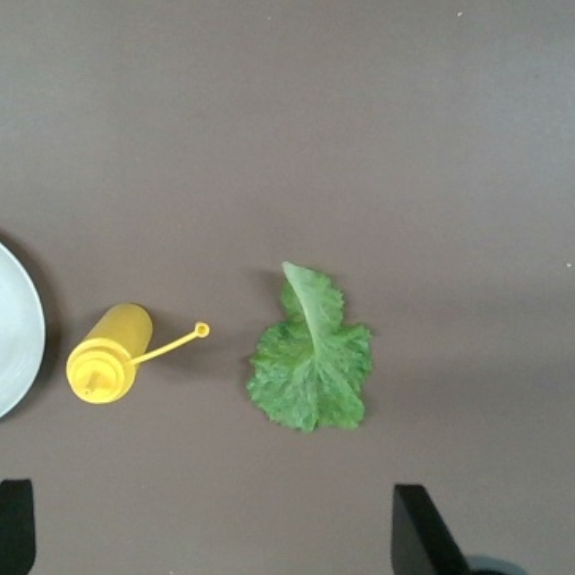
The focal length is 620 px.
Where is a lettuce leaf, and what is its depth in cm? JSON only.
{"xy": [309, 360], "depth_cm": 55.4}
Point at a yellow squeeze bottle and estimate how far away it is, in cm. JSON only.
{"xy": [102, 363], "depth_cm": 41.7}
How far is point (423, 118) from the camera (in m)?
0.54
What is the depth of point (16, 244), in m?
0.55
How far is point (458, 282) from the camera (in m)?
0.57
